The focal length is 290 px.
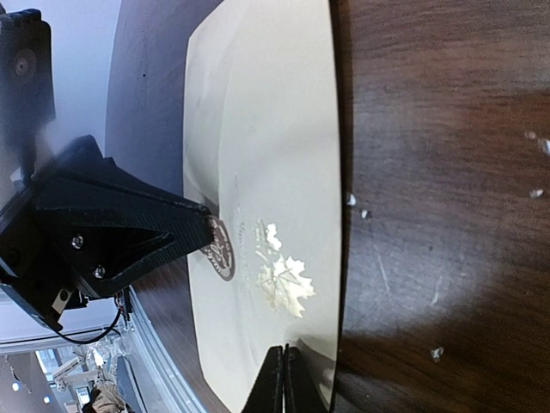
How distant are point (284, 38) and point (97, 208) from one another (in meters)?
0.095

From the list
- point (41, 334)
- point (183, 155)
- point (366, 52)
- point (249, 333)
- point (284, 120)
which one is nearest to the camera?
point (366, 52)

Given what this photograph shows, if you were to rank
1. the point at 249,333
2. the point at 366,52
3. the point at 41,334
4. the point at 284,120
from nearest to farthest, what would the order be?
the point at 366,52 → the point at 284,120 → the point at 249,333 → the point at 41,334

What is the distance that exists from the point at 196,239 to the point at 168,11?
19.3 cm

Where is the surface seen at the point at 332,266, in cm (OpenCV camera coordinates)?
(1.4, 1.7, 7.8)

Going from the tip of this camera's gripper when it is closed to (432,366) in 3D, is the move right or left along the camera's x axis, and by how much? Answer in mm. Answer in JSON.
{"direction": "right", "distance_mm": 35}

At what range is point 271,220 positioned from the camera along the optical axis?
9.6cm

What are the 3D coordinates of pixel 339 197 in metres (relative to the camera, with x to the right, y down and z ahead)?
(0.015, -0.002, 0.074)

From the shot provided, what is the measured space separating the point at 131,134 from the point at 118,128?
0.115 metres

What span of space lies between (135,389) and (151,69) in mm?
851

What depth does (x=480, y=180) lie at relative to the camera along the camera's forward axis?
0.155 feet

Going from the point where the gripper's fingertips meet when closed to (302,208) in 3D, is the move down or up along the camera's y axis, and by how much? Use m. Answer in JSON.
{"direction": "up", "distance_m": 0.053}

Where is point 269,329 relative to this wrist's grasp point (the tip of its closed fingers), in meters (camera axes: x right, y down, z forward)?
(-0.005, -0.008, 0.011)

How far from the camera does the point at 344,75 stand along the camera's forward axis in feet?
0.231

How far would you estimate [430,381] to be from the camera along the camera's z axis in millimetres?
56

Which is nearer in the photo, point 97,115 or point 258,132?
point 258,132

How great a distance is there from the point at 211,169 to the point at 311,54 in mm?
70

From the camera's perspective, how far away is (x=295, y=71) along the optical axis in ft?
0.267

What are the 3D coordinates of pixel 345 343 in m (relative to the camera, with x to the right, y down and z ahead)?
(0.019, 0.041, 0.077)

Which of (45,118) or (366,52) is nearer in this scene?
(366,52)

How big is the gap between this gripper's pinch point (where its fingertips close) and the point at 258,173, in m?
0.066

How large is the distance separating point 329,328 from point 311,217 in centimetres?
3.3

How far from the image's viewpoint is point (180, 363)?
22.1cm

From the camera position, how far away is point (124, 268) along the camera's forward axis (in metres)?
0.125

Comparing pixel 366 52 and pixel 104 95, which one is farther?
pixel 104 95

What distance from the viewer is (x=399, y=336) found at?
0.064 metres

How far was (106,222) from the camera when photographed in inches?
4.15
